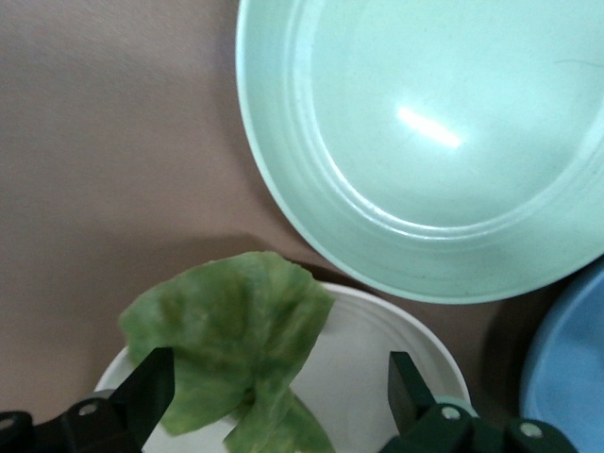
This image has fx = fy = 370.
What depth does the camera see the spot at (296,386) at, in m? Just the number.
0.198
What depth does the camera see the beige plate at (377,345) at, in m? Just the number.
0.193
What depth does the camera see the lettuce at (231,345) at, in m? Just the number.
0.150
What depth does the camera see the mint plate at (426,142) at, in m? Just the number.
0.166
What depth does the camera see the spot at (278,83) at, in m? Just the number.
0.146
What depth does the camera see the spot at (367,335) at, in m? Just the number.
0.191
